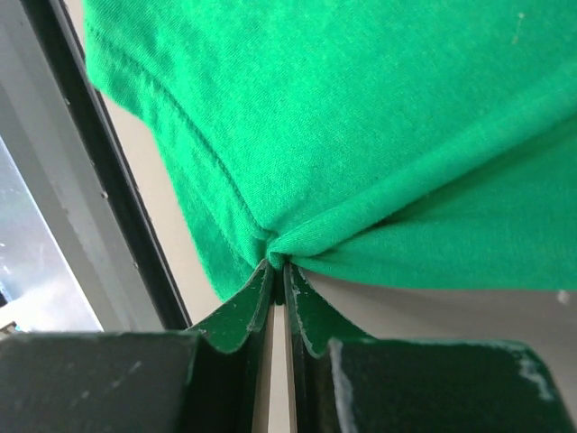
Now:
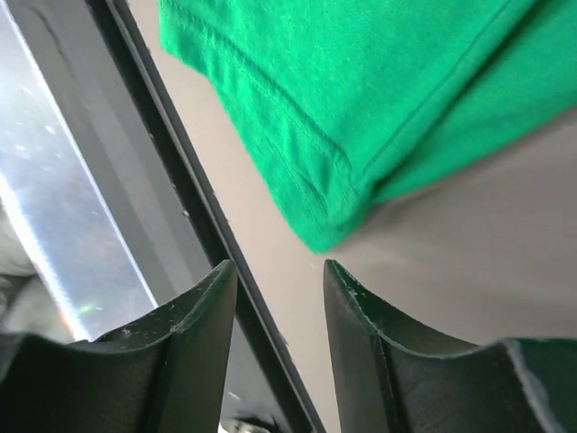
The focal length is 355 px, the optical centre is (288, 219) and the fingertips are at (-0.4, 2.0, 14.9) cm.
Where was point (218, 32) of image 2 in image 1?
[158, 82]
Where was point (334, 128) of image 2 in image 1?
[271, 224]
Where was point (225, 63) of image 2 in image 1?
[165, 116]
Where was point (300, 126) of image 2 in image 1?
[237, 209]
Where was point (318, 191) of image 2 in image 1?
[252, 267]
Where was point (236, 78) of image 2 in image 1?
[176, 135]
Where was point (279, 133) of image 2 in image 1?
[216, 204]
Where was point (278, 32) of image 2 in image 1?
[225, 108]
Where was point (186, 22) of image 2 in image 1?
[119, 63]
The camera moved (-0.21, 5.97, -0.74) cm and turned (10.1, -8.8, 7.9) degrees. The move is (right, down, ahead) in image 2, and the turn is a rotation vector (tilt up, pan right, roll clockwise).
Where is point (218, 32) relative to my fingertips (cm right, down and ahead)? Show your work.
In image 1: (158, 82)
Lens distortion: small
With the camera's turn undone = (158, 82) rotated by (-10.1, 8.8, -7.9) degrees = (210, 168)
Shift in y = 168 - 32 = 136 px
Pixels from centre = 168 - 219 = -51 px
Depth = (focal length * move down - pixels from centre * move ahead) / shift = (355 * 5.97 - (-51) * (-0.74)) / 136 = (2119.35 - 37.74) / 136 = 2081.61 / 136 = 15.3 cm
Right of the camera = (x - centre x) * depth / focal length = (218 - 288) * 15.3 / 355 = -3.0 cm
Down from the camera = (y - centre y) * depth / focal length = (32 - 219) * 15.3 / 355 = -8.1 cm
From the fingertips = (right, down, depth) - fingertips = (-3.0, -8.1, 15.3) - (-0.4, 2.0, 14.9) = (-2.6, -10.1, 0.4) cm
Would the fingertips close on that exact spot? no
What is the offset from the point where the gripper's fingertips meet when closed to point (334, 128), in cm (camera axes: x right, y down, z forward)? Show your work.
In image 1: (271, 224)
Lens distortion: small
With the camera's turn undone = (271, 224) rotated by (-10.1, 8.8, -7.9) degrees = (331, 286)
Shift in y = 286 - 128 = 158 px
Pixels from centre = 286 - 219 = 67 px
Depth = (focal length * move down - pixels from centre * move ahead) / shift = (355 * 5.97 - 67 * (-0.74)) / 158 = (2119.35 - (-49.58)) / 158 = 2168.93 / 158 = 13.7 cm
Right of the camera = (x - centre x) * depth / focal length = (334 - 288) * 13.7 / 355 = 1.8 cm
Down from the camera = (y - centre y) * depth / focal length = (128 - 219) * 13.7 / 355 = -3.5 cm
From the fingertips = (right, down, depth) - fingertips = (1.8, -3.5, 13.7) - (-0.4, 2.0, 14.9) = (2.2, -5.5, -1.2) cm
Would the fingertips close on that exact spot? no
